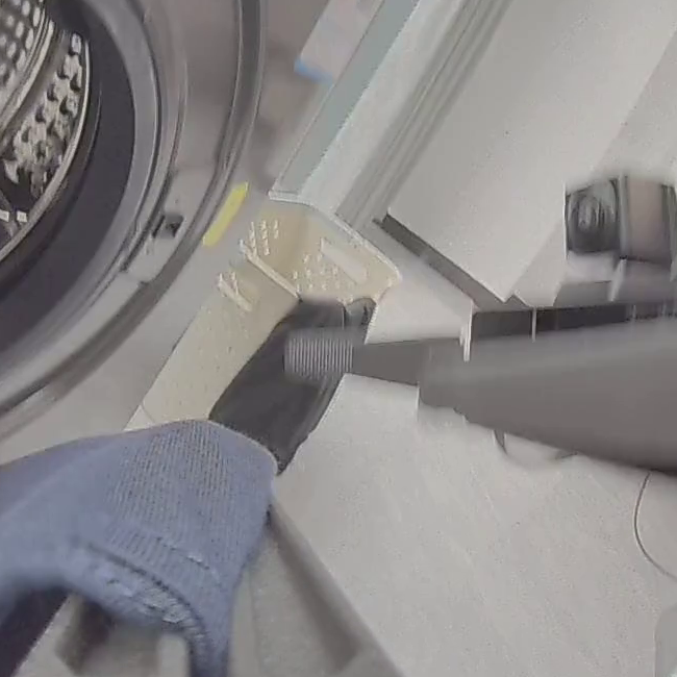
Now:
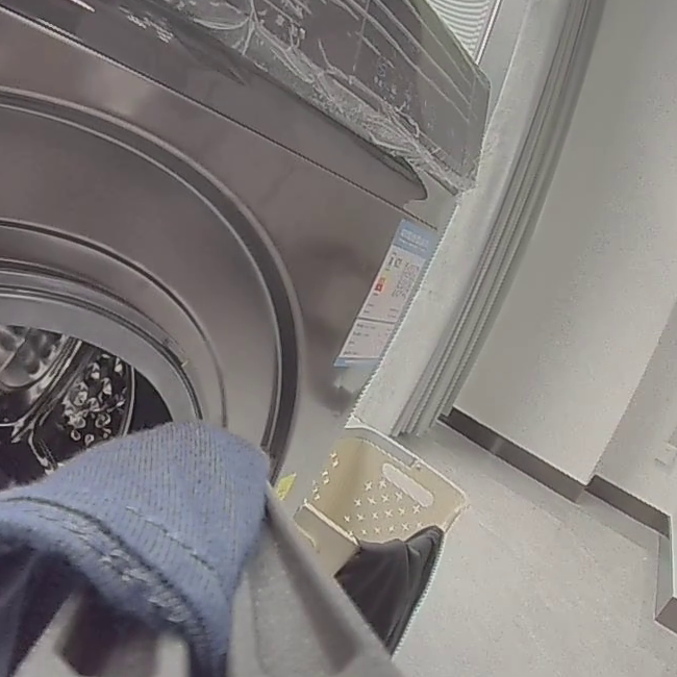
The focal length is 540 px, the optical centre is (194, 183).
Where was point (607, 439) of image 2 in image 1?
[529, 258]
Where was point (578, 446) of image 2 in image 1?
[500, 264]
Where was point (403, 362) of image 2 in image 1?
[348, 151]
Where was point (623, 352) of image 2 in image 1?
[555, 179]
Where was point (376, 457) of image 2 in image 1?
[316, 234]
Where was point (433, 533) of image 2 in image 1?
[367, 302]
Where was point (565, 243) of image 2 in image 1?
[514, 66]
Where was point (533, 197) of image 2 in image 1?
[490, 15]
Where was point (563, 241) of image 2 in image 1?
[513, 64]
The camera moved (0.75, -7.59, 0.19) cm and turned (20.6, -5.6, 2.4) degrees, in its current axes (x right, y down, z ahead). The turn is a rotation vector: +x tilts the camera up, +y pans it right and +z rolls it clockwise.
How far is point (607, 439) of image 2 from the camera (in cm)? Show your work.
Same point in image 1: (529, 258)
Lens distortion: too large to triangulate
Depth by eye: about 174.3 cm
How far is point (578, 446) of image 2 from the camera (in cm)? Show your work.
Same point in image 1: (500, 264)
Lens distortion: too large to triangulate
Depth by eye: about 181.0 cm
